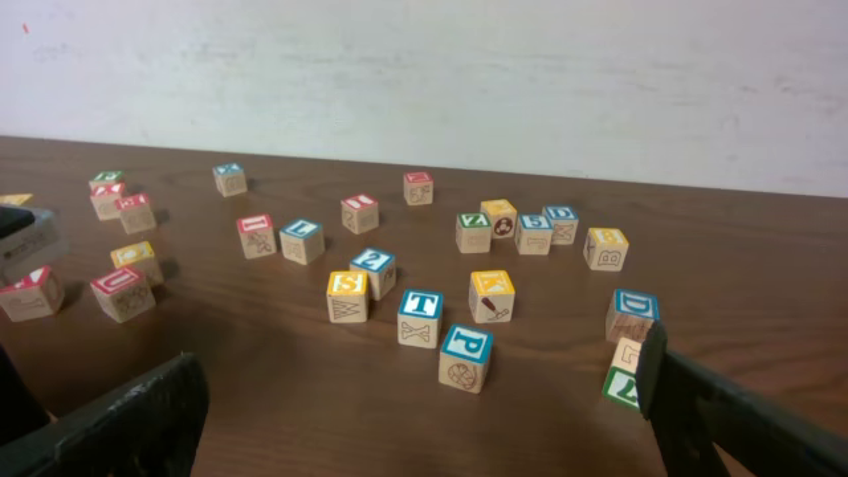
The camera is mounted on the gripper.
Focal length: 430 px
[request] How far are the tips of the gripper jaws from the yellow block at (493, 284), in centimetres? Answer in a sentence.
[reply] The yellow block at (493, 284) sits 25.9 cm from the gripper's fingertips.
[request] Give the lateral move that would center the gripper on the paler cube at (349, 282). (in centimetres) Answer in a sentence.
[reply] Taken left-right from the claw, the paler cube at (349, 282) is located 5.8 cm left.
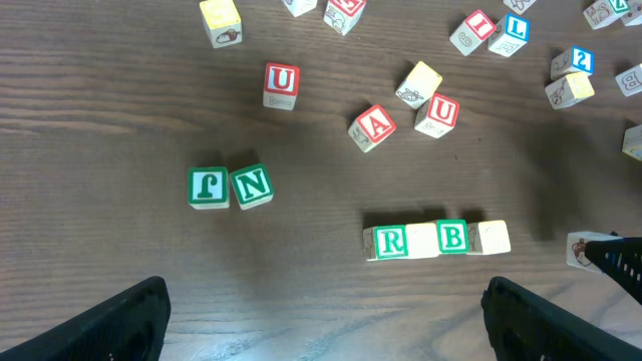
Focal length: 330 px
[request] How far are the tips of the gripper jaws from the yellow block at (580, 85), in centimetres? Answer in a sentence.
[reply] The yellow block at (580, 85) sits 42.3 cm from the gripper's fingertips.
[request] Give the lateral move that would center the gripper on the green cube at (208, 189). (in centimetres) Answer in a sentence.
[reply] Taken left-right from the claw, the green cube at (208, 189) is located 9.2 cm left.
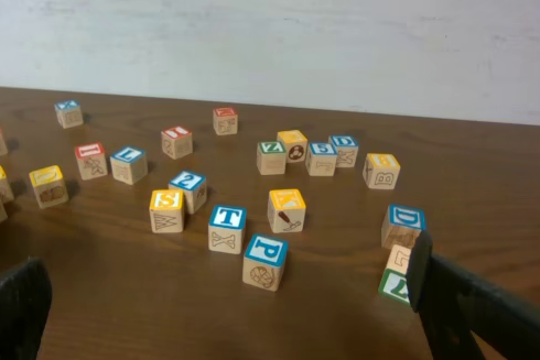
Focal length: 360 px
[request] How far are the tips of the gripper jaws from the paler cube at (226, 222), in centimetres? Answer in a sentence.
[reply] The paler cube at (226, 222) sits 22.1 cm from the gripper's fingertips.
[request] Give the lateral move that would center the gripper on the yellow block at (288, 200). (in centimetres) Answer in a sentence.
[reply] Taken left-right from the claw, the yellow block at (288, 200) is located 5.8 cm right.
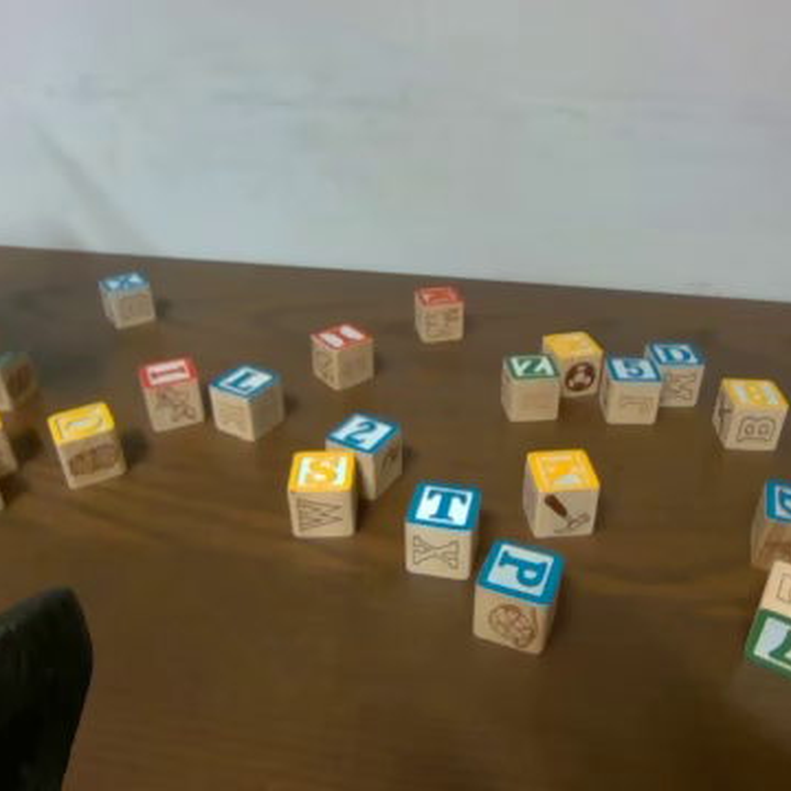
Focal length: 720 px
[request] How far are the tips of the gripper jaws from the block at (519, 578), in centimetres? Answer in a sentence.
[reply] The block at (519, 578) sits 19.3 cm from the gripper's fingertips.
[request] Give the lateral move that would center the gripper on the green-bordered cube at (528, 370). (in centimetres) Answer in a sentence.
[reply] Taken left-right from the claw, the green-bordered cube at (528, 370) is located 4.9 cm right.
